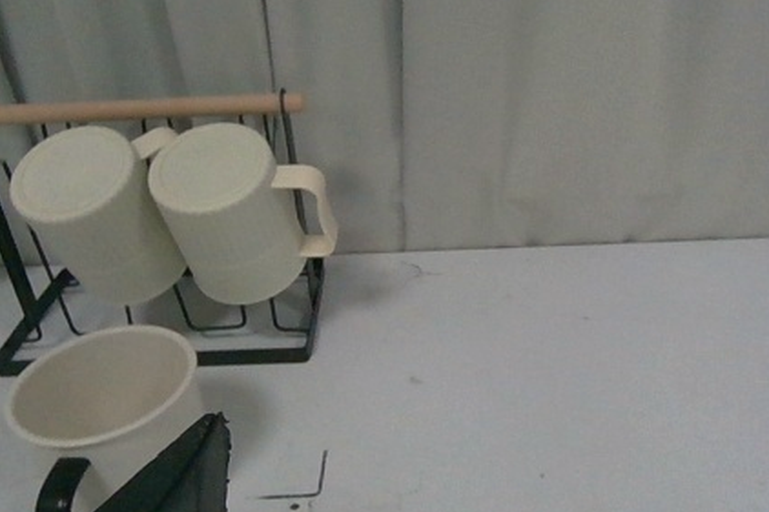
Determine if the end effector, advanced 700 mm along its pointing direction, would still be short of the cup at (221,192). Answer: No.
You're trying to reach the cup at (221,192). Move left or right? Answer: Left.
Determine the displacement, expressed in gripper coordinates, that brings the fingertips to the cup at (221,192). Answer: Left: 134 mm; down: 111 mm; forward: 310 mm.
